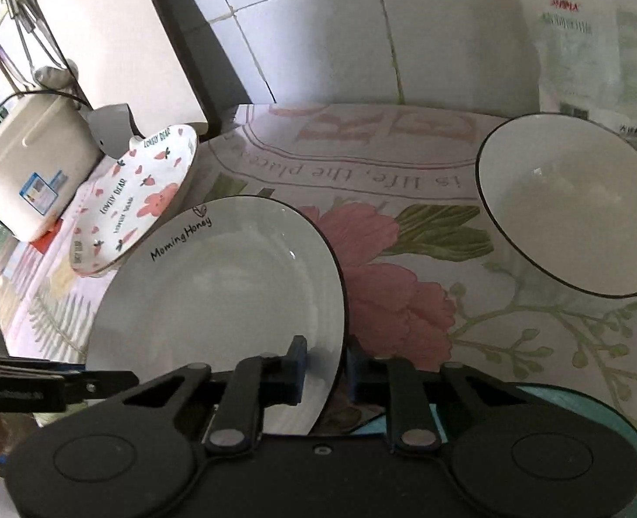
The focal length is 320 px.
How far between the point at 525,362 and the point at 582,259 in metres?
0.085

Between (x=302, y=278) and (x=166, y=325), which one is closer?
(x=302, y=278)

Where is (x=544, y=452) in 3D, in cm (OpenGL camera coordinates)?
(4.3, -3.6, -4.2)

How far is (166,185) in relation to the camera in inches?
12.85

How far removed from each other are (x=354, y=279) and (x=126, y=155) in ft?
1.149

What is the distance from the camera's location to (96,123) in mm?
419

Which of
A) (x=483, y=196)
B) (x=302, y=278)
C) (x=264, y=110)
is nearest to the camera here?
(x=483, y=196)

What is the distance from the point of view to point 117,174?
360mm

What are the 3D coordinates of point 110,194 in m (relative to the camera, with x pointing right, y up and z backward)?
(-0.271, 0.086, -0.356)

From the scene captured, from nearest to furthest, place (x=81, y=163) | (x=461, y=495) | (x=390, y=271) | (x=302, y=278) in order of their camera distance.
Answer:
(x=461, y=495) → (x=302, y=278) → (x=390, y=271) → (x=81, y=163)

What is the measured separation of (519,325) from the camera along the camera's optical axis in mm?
160

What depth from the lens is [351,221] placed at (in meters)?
0.233

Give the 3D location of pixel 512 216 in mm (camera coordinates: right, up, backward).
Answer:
(135, 31, -196)

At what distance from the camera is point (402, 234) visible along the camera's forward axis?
0.215m

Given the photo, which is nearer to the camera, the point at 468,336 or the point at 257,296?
the point at 468,336

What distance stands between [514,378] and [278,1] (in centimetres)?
34.6

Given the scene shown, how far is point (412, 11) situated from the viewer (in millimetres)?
198

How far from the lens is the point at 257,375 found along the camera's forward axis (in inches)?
3.27

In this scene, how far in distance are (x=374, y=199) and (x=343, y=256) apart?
0.053m

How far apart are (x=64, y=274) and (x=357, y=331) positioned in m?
0.399

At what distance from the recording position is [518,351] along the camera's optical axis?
0.502 ft

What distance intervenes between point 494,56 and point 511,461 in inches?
10.97

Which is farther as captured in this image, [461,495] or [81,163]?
[81,163]
